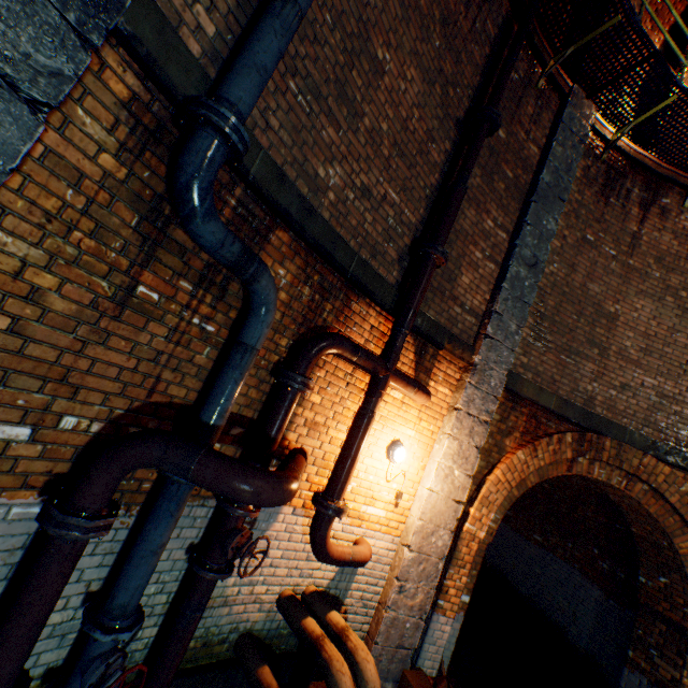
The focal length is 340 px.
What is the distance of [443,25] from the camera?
13.6ft

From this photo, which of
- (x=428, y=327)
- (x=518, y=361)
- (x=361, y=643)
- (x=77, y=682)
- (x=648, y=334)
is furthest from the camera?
(x=648, y=334)

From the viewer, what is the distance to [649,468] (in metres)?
5.43

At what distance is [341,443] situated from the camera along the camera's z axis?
400cm

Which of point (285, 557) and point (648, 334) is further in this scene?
point (648, 334)

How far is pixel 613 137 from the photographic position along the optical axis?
6.17 m

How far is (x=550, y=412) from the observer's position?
5.51m

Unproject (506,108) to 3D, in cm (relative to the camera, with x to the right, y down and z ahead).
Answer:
(247, -358, 522)

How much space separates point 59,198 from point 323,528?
3337mm

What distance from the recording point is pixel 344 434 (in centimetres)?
402

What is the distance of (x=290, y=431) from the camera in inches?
139

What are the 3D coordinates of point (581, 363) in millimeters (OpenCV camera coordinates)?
(3954, 332, 5738)

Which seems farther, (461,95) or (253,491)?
(461,95)

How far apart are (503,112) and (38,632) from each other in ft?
23.9

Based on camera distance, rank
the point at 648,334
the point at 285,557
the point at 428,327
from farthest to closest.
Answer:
the point at 648,334
the point at 428,327
the point at 285,557

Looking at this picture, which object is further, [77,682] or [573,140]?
[573,140]

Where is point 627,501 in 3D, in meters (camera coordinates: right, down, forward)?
(4.77, 2.65, 5.80)

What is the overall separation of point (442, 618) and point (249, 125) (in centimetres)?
612

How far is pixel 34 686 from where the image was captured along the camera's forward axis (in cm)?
230

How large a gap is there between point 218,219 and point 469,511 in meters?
4.91

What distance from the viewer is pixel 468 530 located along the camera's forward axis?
482cm

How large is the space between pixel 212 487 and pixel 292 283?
6.27 feet

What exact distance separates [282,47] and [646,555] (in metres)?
8.62
